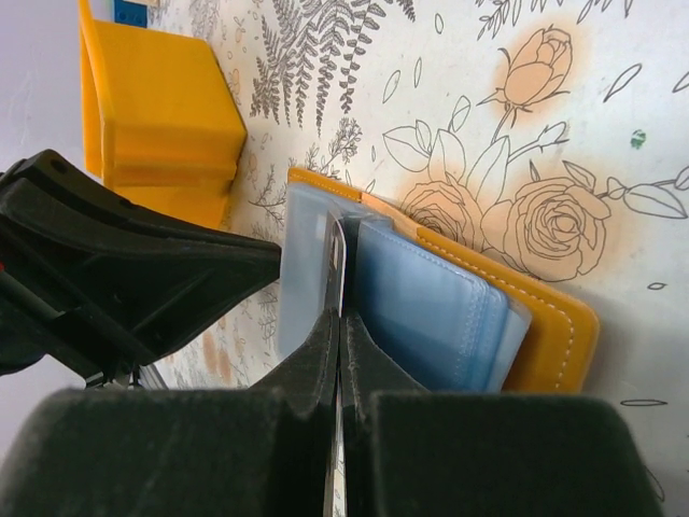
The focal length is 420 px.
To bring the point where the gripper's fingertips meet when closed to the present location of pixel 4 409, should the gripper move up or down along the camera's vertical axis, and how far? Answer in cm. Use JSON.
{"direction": "down", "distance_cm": 22.6}

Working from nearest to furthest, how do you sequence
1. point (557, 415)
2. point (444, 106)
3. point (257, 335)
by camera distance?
point (557, 415)
point (444, 106)
point (257, 335)

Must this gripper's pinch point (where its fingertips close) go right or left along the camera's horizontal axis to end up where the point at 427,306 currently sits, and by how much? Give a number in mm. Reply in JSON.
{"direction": "right", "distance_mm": 25}

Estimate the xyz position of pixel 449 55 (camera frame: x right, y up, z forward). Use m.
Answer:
(0.031, 0.062, 0.126)

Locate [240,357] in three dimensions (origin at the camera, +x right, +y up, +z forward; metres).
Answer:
(-0.075, -0.068, 0.305)

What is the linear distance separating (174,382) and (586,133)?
0.528 metres

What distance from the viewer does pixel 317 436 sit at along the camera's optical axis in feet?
0.153

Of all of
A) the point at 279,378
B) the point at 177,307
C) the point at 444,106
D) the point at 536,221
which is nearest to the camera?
the point at 279,378

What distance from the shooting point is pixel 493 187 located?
11.8 cm

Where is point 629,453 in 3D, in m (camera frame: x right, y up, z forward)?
(0.021, -0.014, 0.031)

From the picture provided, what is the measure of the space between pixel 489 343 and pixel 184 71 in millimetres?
254

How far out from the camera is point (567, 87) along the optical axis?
9.9cm

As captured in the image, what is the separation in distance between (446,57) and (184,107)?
6.78 inches

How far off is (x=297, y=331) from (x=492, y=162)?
0.123 m

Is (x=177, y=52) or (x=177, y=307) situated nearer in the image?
(x=177, y=307)

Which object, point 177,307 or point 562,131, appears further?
point 177,307

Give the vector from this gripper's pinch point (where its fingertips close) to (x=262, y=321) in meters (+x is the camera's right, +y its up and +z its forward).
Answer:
(-0.051, -0.017, 0.117)

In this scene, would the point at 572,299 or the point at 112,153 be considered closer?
the point at 572,299

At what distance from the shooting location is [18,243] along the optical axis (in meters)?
0.160

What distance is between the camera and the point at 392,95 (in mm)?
149

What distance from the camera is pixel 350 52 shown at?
16.6cm

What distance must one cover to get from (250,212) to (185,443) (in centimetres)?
24.3

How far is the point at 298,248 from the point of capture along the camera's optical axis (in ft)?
0.625

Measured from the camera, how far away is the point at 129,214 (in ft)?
0.644

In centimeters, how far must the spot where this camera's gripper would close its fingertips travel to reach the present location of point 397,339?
2.4

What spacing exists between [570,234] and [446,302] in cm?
3.5

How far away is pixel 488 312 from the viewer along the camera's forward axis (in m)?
0.105
